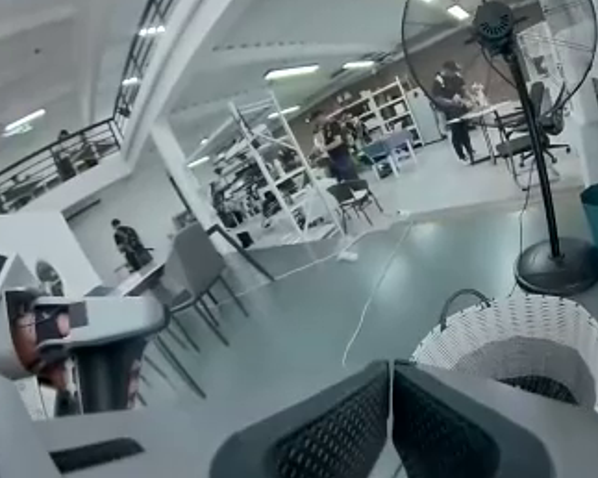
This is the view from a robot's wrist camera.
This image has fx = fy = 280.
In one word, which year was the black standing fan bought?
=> Unknown
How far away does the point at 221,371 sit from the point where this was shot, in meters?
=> Close to 1.76 meters.
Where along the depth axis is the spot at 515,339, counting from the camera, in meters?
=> 0.55 meters, roughly.
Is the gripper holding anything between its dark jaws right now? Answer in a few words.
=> No, nothing
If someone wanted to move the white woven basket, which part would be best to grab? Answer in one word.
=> Handle
